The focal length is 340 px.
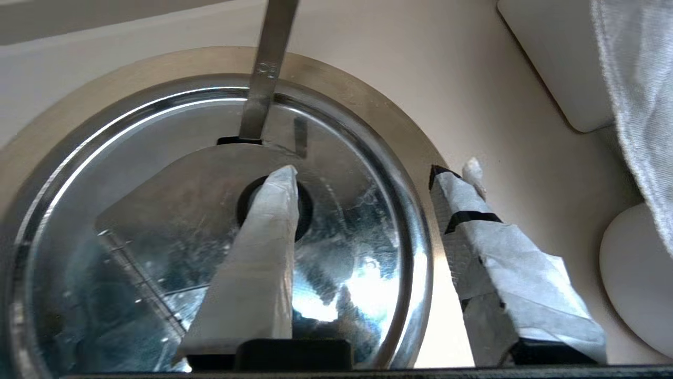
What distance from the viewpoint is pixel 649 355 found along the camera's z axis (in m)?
0.204

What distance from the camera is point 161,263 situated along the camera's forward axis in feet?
0.617

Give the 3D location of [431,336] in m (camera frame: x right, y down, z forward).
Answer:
(0.053, 0.084, 0.194)

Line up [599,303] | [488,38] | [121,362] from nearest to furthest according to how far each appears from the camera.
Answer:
[121,362]
[599,303]
[488,38]

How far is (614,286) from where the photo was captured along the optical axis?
201 mm

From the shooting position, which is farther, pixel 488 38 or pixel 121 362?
pixel 488 38

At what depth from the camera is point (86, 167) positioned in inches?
7.95

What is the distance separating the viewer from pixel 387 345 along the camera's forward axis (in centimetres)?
18.5

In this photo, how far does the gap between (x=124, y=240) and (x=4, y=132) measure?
10.6cm

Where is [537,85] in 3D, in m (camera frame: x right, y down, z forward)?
(0.160, -0.084, 0.270)

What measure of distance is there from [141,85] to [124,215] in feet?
0.290

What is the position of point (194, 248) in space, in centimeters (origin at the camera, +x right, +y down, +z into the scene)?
(-8.3, 3.3, 19.3)

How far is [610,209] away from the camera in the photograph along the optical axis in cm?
23.7

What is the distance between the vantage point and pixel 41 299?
7.01 inches

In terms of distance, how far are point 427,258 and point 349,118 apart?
10.6 centimetres

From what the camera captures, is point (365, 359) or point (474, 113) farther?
point (474, 113)

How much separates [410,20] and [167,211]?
23.9cm

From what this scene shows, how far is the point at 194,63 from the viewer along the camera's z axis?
23.4 cm

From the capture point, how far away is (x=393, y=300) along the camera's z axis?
19.5 centimetres

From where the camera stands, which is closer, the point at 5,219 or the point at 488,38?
the point at 5,219

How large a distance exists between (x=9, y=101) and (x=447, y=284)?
29.7cm

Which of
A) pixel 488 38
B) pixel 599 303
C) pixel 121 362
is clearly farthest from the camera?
pixel 488 38
